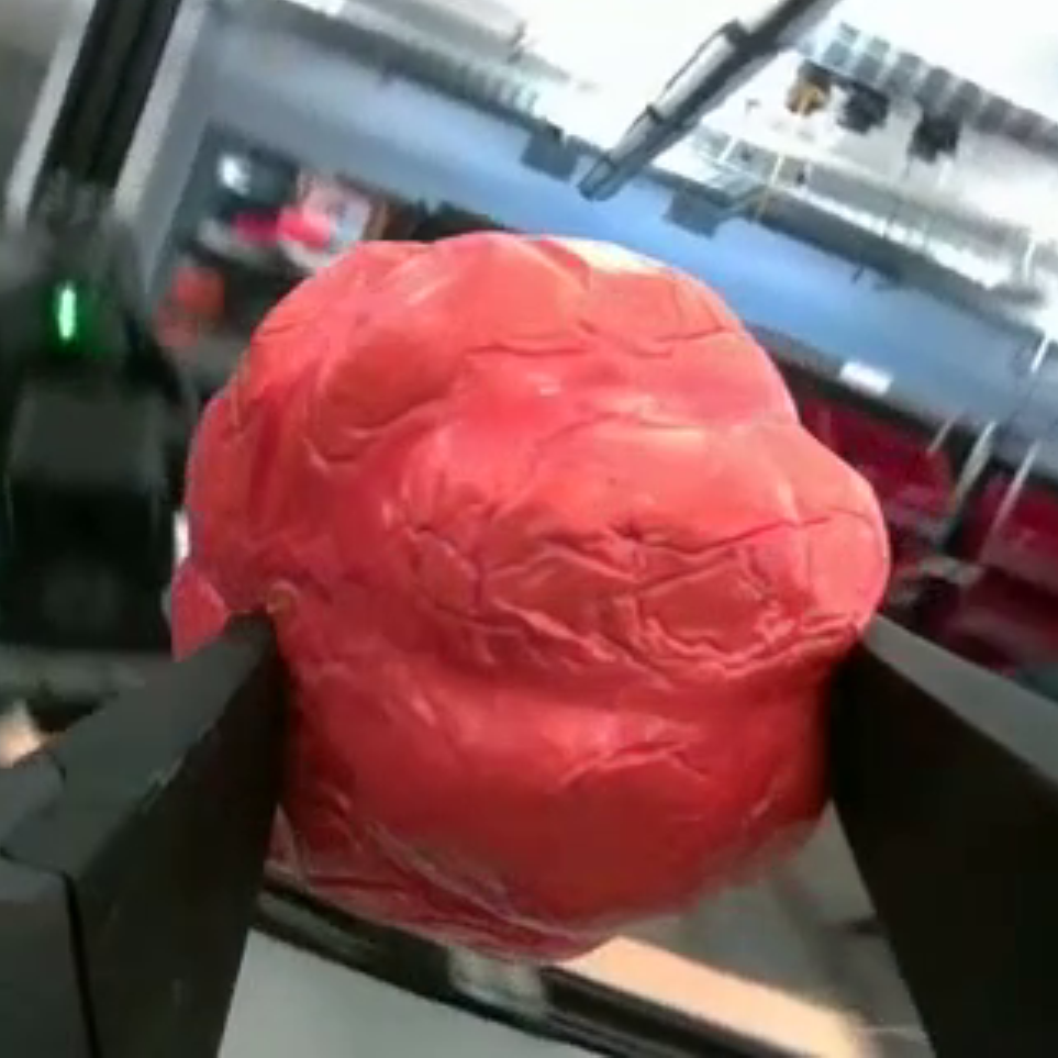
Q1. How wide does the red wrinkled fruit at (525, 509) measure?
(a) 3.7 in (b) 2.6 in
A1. b

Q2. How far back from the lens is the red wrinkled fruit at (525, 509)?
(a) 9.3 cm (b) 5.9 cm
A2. a

